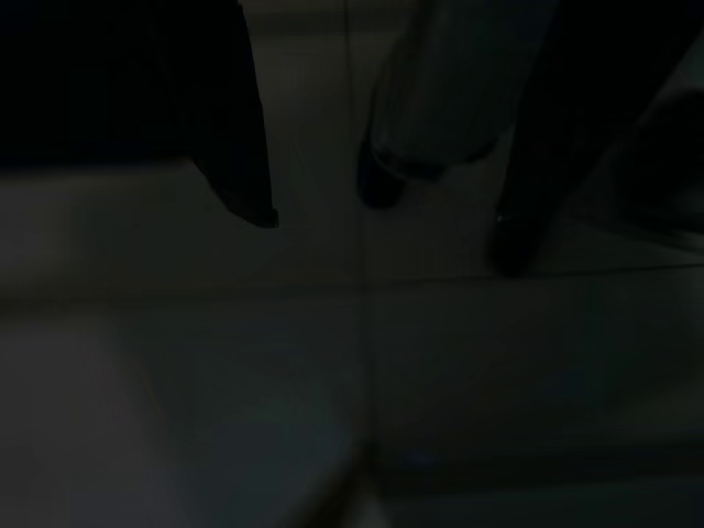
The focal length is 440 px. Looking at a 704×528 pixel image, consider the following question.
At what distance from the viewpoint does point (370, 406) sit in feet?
2.12

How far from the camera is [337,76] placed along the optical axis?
619mm

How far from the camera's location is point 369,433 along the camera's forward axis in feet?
2.12

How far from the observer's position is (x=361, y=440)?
0.65 metres
